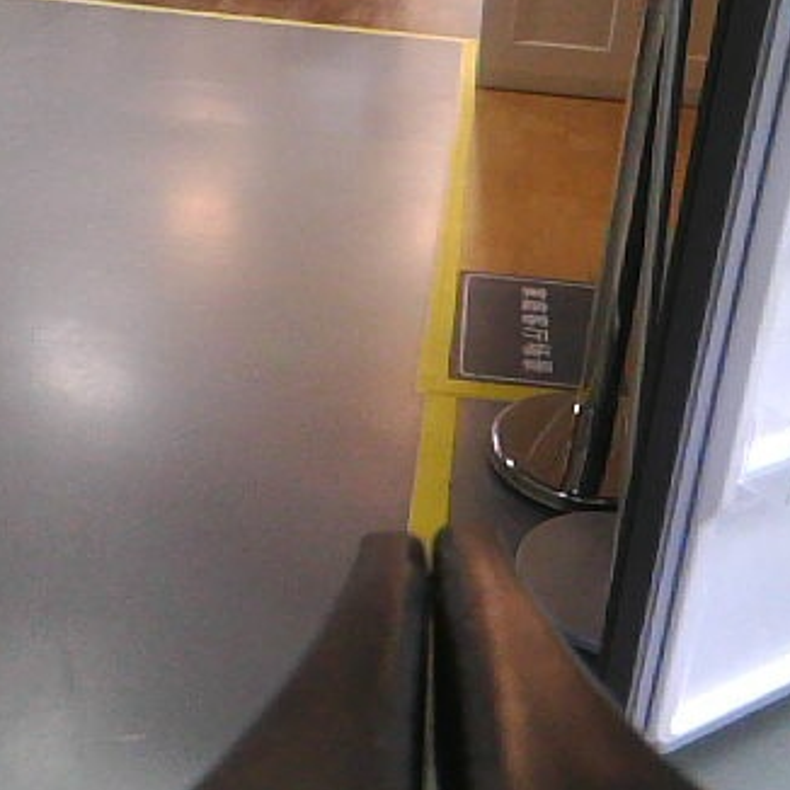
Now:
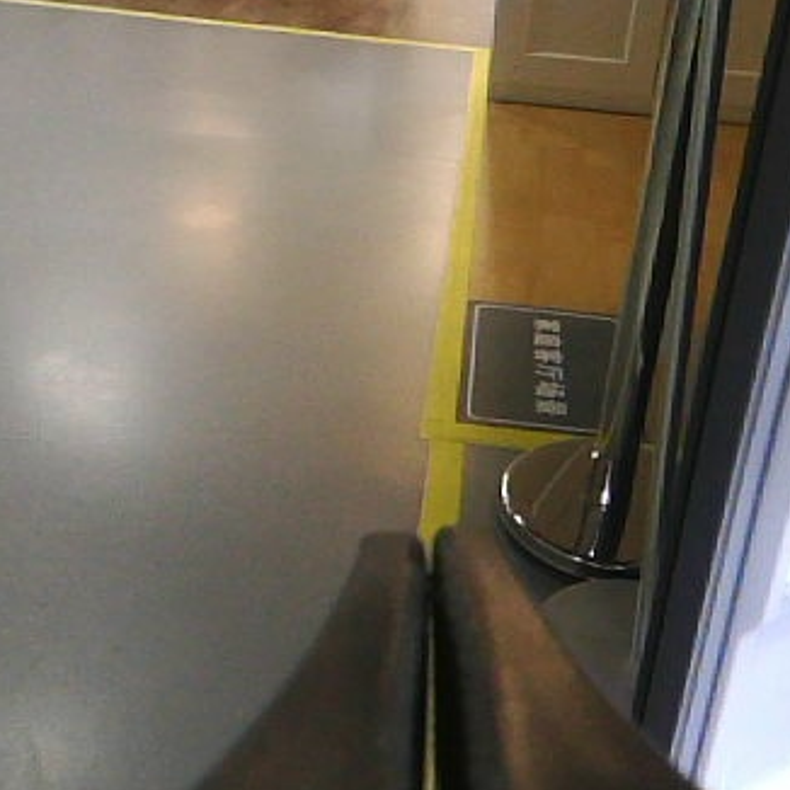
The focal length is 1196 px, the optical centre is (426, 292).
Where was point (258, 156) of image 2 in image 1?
[256, 140]
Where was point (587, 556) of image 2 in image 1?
[572, 493]
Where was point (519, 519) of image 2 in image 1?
[510, 463]
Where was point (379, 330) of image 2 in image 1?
[375, 298]
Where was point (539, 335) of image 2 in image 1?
[526, 301]
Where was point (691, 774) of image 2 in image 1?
[658, 664]
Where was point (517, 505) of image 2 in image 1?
[507, 451]
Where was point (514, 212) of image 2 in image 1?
[502, 191]
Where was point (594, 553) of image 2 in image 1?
[578, 491]
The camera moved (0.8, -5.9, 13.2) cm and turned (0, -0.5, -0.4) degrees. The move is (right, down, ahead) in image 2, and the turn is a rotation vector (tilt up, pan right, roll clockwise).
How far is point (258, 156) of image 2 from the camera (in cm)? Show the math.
In image 1: (256, 140)
Lens distortion: small
With the camera's turn undone = (256, 140) rotated by (0, 0.5, 0.4) degrees = (268, 139)
Shift in y = 139 − 156 = -17 px
Pixels from centre = 139 − 292 = -153 px
Depth = (focal length × move down − pixels from centre × move ahead) ÷ shift = (1196 × (-5.9) − (-153) × 13.2) ÷ (-17) = (-7056.4 − (-2019.6)) ÷ (-17) = -5036.8 ÷ (-17) = 296.3 cm
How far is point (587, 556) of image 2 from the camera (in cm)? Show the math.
In image 1: (572, 493)
Lens distortion: small
With the camera's turn undone = (572, 493) rotated by (0, 0.5, 0.4) degrees = (581, 494)
Shift in y = 494 − 556 = -62 px
Pixels from centre = 494 − 292 = 202 px
Depth = (focal length × move down − pixels from centre × move ahead) ÷ shift = (1196 × (-5.9) − 202 × 13.2) ÷ (-62) = (-7056.4 − 2666.4) ÷ (-62) = -9722.8 ÷ (-62) = 156.8 cm
